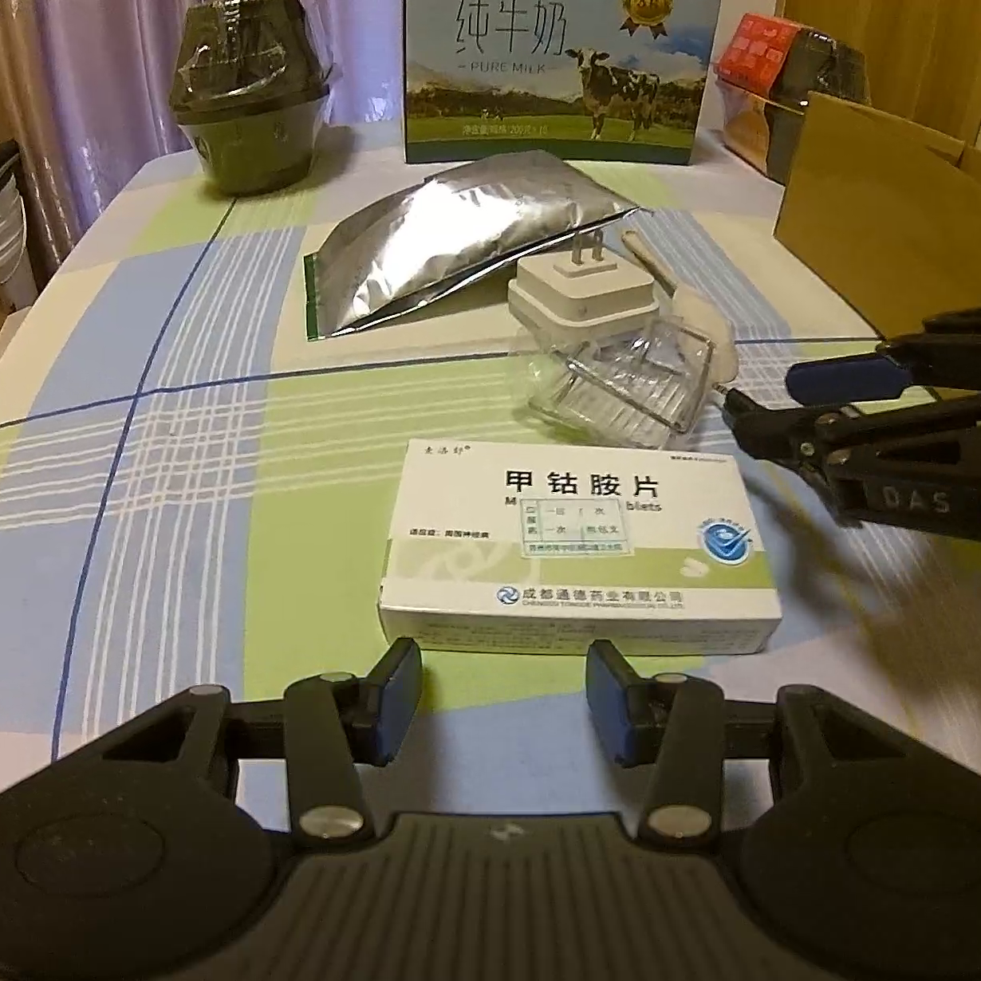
Q1. For this photo, is the foil pouch at x=447, y=240 or the medicine box at x=578, y=543 closer to the camera? Reply in plain English.
A1. Between the medicine box at x=578, y=543 and the foil pouch at x=447, y=240, the nearer to the camera turns out to be the medicine box.

Q2. which one closer to camera, the milk carton at x=558, y=80 or the plug adapter at x=582, y=300? Reply in plain English.
A2. Weighing the milk carton at x=558, y=80 against the plug adapter at x=582, y=300 for camera distance, the nearer is the plug adapter.

Q3. I'm curious how long the medicine box at x=578, y=543 is. Use millimetres. Reply in plain English.
A3. The estimated length of the medicine box at x=578, y=543 is 116mm.

Q4. Give the 3D distance separating the foil pouch at x=447, y=240 and the table at x=183, y=495. Use millimetres. Reply in plain English.
A4. The real-world distance between the foil pouch at x=447, y=240 and the table at x=183, y=495 is approximately 175mm.

